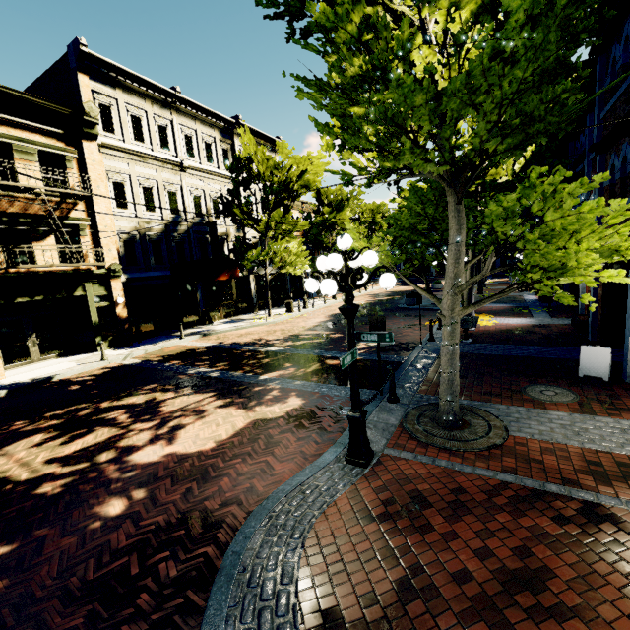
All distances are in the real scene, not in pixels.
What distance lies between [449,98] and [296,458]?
6.09 m

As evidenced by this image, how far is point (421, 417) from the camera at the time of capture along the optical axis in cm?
646

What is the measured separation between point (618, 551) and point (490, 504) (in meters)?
1.22

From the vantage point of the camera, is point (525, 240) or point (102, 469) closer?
point (525, 240)

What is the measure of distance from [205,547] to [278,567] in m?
1.06

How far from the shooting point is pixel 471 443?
17.9ft

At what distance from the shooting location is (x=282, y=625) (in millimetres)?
3027

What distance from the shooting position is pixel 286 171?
18.5 meters

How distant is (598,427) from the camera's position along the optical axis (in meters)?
5.60

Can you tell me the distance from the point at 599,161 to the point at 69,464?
52.9ft

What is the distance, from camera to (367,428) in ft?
20.5

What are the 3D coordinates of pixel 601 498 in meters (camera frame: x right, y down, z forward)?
(3.70, 2.37, 4.06)

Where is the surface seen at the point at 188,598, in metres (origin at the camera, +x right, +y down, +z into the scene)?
(-1.38, 3.08, 3.43)

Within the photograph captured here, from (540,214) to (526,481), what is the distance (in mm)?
3682

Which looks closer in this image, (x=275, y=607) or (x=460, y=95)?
(x=275, y=607)

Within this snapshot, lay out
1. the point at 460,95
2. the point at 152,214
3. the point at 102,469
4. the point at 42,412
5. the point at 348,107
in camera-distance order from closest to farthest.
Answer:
the point at 460,95
the point at 348,107
the point at 102,469
the point at 42,412
the point at 152,214

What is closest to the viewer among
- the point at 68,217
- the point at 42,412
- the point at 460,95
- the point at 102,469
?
the point at 460,95

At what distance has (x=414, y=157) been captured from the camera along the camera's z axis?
189 inches

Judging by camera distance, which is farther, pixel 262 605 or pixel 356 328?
pixel 356 328

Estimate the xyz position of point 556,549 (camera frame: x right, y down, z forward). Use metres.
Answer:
(2.65, 2.57, 3.45)

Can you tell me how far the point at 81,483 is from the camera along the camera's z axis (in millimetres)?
5551

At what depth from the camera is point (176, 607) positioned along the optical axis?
334cm

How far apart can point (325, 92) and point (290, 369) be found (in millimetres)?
7857
